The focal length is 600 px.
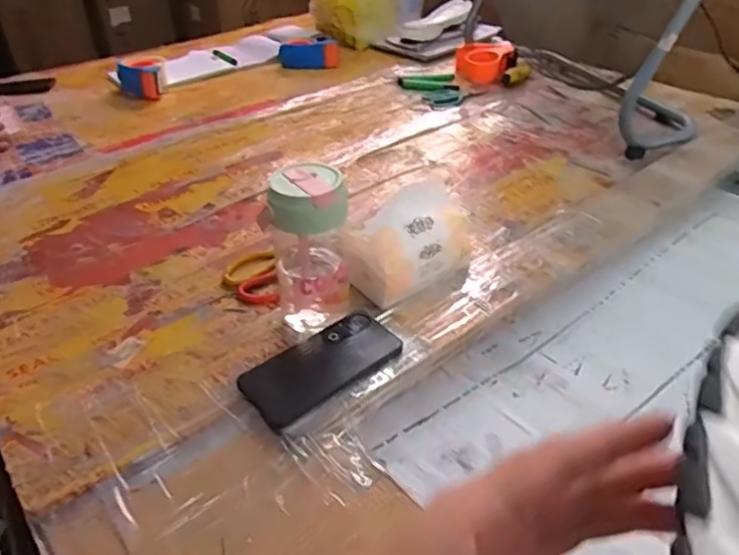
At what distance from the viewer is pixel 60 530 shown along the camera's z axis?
51.0cm

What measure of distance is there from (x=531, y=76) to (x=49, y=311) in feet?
3.574

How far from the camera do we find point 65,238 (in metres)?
0.873

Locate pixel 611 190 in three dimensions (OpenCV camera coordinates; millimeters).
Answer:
(369, -134, 927)

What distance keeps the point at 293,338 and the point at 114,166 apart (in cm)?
57.7

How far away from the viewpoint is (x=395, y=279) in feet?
2.313

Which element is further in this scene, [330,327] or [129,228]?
[129,228]

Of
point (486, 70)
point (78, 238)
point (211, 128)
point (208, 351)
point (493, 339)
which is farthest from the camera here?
point (486, 70)

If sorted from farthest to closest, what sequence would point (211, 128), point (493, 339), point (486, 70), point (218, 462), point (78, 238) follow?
point (486, 70) → point (211, 128) → point (78, 238) → point (493, 339) → point (218, 462)

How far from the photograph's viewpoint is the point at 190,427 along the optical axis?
1.940 feet

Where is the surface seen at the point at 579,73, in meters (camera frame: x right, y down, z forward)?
(0.466, -0.454, 1.338)

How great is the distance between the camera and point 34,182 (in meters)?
1.022

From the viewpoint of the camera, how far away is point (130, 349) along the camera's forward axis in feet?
2.217

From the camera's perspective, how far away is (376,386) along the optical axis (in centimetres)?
62.2

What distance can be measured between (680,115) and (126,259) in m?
0.995

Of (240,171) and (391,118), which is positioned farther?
(391,118)

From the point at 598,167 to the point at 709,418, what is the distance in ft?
2.993

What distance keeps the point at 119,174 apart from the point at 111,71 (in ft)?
1.925

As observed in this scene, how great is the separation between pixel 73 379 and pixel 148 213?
0.352 metres

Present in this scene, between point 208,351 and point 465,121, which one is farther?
point 465,121

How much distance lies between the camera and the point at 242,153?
110.3 cm

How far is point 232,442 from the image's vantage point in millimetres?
577

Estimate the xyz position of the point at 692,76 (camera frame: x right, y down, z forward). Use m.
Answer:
(1.069, -0.666, 2.001)
